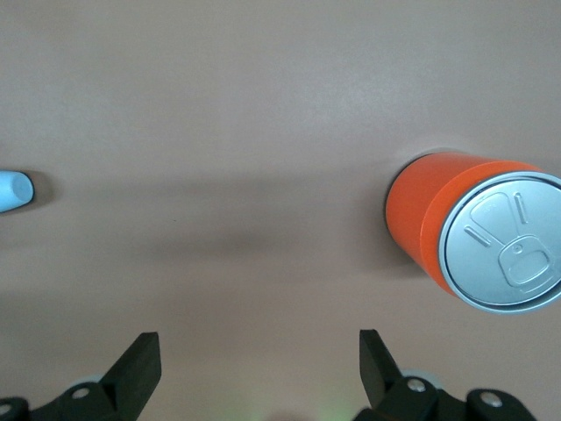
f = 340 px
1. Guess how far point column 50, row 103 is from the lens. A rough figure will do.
roughly 55 cm
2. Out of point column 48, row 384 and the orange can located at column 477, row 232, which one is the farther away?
point column 48, row 384
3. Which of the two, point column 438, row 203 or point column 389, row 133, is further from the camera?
point column 389, row 133
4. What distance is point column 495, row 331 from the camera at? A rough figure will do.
roughly 62 cm
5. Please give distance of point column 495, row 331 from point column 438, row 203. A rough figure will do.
roughly 39 cm
